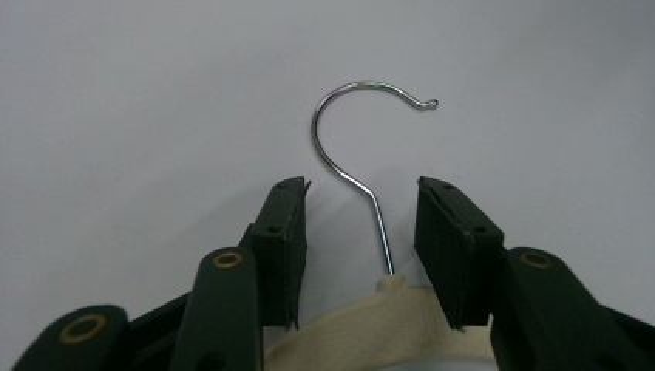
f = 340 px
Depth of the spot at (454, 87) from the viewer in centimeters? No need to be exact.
Maybe 14 cm.
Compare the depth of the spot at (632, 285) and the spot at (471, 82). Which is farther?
The spot at (471, 82), by depth.
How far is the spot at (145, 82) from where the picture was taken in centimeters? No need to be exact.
It's roughly 13 cm from the lens.
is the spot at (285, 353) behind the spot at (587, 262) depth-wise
no
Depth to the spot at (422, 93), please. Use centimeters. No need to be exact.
Around 14 cm.
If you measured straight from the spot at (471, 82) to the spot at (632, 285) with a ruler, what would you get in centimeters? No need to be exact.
I get 9 cm.
